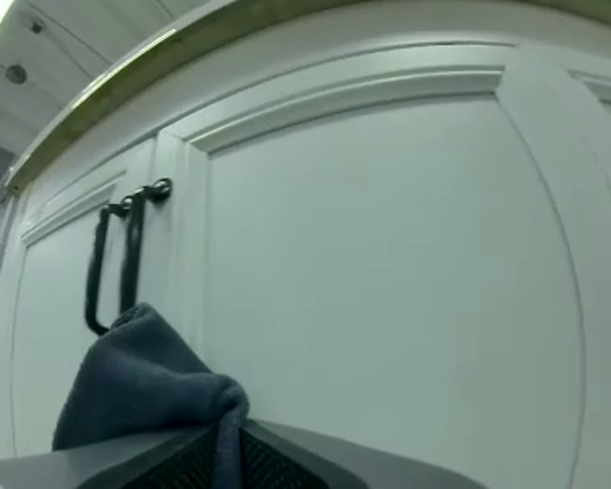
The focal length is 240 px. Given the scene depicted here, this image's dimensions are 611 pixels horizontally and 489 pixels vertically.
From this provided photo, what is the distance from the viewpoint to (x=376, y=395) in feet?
0.291

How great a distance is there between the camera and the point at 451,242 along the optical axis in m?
0.108

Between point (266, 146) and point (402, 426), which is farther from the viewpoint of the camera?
point (266, 146)

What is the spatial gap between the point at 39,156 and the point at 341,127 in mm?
400

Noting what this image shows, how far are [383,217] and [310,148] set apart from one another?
0.187 feet

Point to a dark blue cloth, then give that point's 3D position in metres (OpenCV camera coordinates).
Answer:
(140, 378), at (-0.069, 0.056, 0.077)

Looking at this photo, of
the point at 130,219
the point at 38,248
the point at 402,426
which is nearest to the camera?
the point at 402,426

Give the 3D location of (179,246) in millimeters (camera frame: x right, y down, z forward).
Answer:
(-72, -1, 130)

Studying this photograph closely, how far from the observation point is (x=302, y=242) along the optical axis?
120mm

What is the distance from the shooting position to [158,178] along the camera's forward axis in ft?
0.514

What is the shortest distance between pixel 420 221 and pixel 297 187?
0.201 feet

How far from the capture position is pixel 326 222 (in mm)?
122

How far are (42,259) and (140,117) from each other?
0.190m

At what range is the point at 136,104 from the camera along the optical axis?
210 mm

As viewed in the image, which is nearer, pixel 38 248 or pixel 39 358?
pixel 39 358

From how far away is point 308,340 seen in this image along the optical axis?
0.102 meters

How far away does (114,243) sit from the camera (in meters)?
0.146

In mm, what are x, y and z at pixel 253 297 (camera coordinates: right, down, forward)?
(-24, 25, 113)
